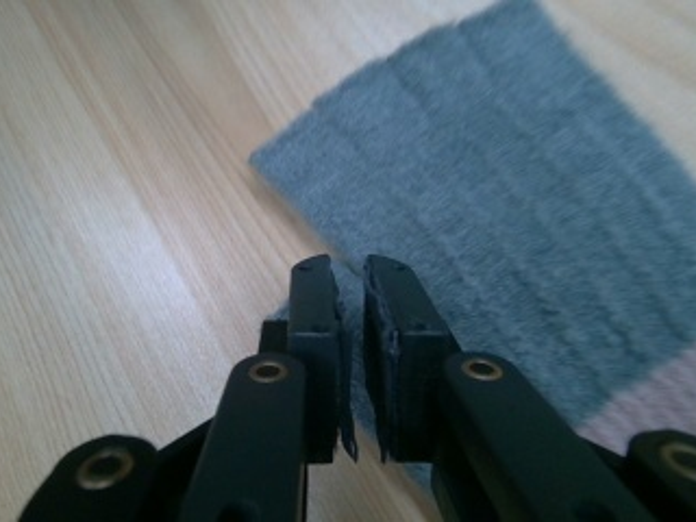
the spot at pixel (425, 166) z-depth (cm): 12.7
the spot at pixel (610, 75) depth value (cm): 13.7
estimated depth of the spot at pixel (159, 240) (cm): 13.7
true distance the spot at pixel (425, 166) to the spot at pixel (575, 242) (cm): 4.1
